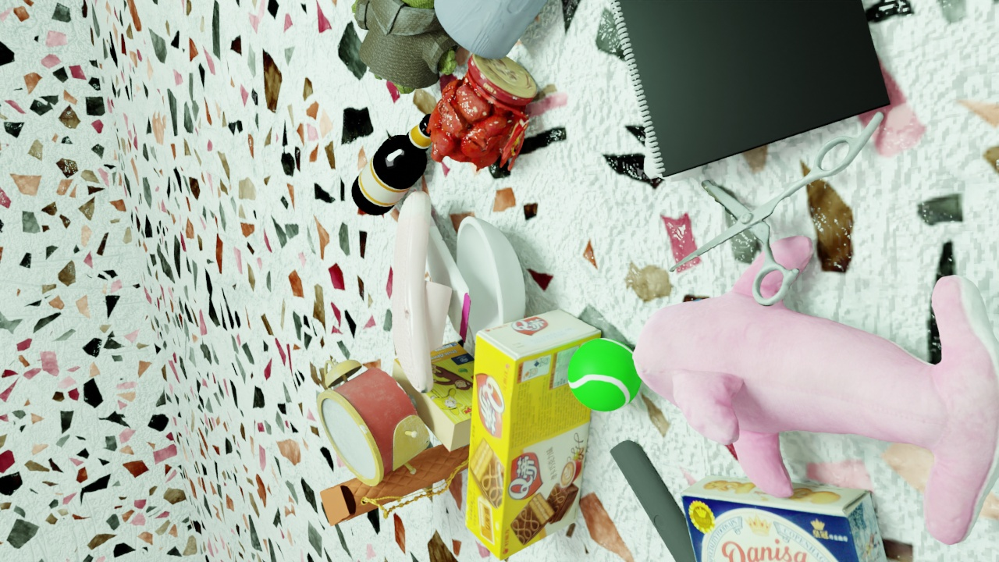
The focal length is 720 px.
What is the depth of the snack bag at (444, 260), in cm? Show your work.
Opposite edges: (420, 192), (463, 341)
True size ≈ 18.0 cm
Size in the image = sqrt((463 - 420)^2 + (341 - 192)^2) = 155 px
Depth = focal length * true size / size in the image = 720 * 18.0 / 155 = 83.6 cm
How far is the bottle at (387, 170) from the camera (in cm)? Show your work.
Opposite edges: (430, 116), (356, 206)
True size ≈ 13.8 cm
Size in the image = sqrt((430 - 356)^2 + (206 - 116)^2) = 117 px
Depth = focal length * true size / size in the image = 720 * 13.8 / 117 = 84.9 cm
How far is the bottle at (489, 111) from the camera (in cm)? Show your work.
Opposite edges: (478, 55), (478, 169)
True size ≈ 11.0 cm
Size in the image = 169 - 55 = 114 px
Depth = focal length * true size / size in the image = 720 * 11.0 / 114 = 69.5 cm
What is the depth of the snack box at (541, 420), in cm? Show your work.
Opposite edges: (538, 314), (514, 553)
True size ≈ 23.8 cm
Size in the image = sqrt((538 - 514)^2 + (553 - 314)^2) = 240 px
Depth = focal length * true size / size in the image = 720 * 23.8 / 240 = 71.4 cm
